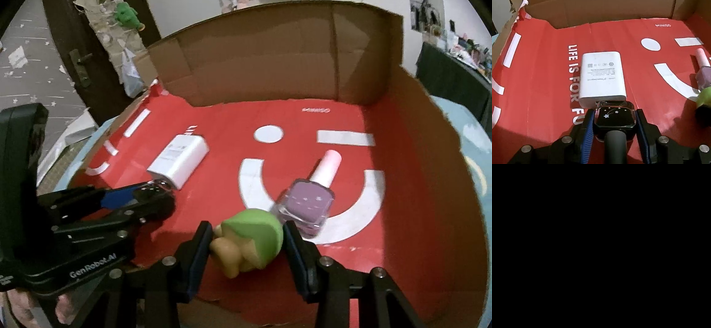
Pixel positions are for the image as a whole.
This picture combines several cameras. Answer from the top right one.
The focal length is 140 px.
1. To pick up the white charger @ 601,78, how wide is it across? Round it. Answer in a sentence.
A gripper closing on the white charger @ 601,78 needs an opening of about 4 centimetres.
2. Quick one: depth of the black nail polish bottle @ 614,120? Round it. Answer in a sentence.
The depth of the black nail polish bottle @ 614,120 is 10 centimetres.
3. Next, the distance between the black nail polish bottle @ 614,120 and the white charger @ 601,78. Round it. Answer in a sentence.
A string stretched from the black nail polish bottle @ 614,120 to the white charger @ 601,78 would measure 4 centimetres.
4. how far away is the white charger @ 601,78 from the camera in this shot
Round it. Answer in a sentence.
The picture puts the white charger @ 601,78 at a depth of 13 centimetres.
